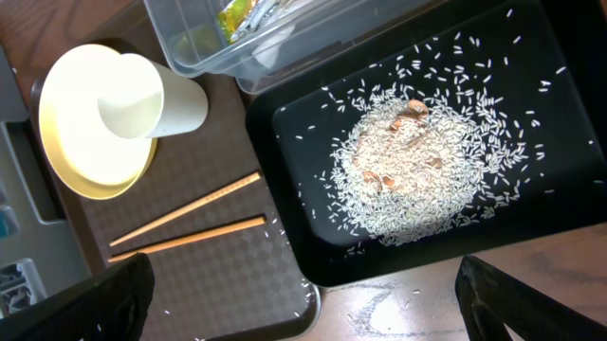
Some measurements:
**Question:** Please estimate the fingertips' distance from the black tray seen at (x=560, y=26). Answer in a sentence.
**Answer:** The gap between the jaw tips and the black tray seen at (x=560, y=26) is about 28.2 cm.

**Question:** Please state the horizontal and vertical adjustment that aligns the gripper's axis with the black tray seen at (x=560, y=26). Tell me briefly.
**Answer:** Shift 19.7 cm to the right and 7.3 cm up.

